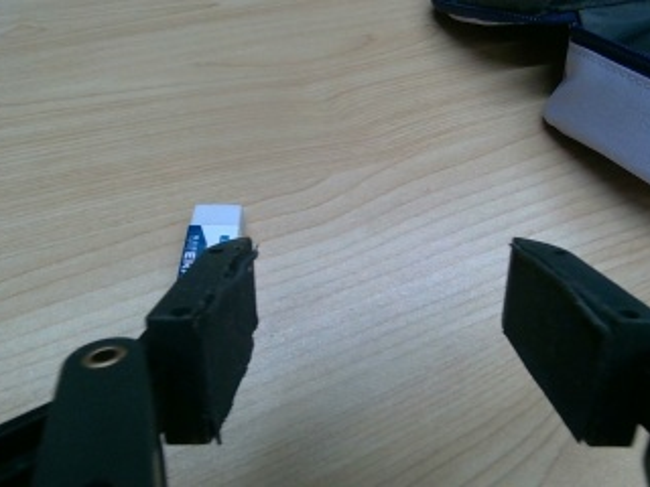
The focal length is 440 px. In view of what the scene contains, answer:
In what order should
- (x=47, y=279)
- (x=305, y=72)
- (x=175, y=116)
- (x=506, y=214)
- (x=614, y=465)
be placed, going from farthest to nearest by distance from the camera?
(x=305, y=72)
(x=175, y=116)
(x=506, y=214)
(x=47, y=279)
(x=614, y=465)

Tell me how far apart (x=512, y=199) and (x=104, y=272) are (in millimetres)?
157

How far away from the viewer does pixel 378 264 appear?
158mm

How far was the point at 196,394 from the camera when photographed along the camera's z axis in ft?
0.230

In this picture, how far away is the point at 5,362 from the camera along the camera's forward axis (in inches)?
5.24

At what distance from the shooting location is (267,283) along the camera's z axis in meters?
0.152

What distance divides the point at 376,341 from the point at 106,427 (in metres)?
0.098

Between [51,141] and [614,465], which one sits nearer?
[614,465]

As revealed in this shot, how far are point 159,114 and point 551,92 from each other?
194 mm

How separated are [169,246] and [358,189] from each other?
0.075m

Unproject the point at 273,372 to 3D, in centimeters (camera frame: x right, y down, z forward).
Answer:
(-1.6, 3.9, 13.4)

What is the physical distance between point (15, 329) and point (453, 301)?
0.141 m

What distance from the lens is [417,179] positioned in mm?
183

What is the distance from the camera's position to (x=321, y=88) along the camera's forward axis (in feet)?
0.713

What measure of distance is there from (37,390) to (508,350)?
144mm

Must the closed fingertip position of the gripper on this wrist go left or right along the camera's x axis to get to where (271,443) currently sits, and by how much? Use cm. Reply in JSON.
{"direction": "left", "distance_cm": 2.8}

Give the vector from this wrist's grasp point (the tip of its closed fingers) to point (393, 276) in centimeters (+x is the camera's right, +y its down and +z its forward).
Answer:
(1.1, 0.4, 4.2)

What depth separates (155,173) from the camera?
0.179 m

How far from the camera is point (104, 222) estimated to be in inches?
6.47

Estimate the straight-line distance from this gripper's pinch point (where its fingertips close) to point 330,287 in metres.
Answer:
0.041

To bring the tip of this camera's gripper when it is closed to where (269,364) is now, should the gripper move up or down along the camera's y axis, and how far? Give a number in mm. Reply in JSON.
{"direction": "down", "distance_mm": 30}

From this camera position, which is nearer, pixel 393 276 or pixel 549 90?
pixel 393 276

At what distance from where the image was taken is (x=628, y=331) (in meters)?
0.063

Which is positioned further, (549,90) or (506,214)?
(549,90)

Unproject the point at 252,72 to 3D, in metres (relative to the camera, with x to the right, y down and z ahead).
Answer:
(-0.036, -0.086, 0.222)

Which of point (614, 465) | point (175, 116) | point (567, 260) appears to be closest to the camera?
point (567, 260)

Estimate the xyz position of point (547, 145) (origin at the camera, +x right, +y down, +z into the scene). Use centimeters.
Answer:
(10.3, -4.5, 20.0)
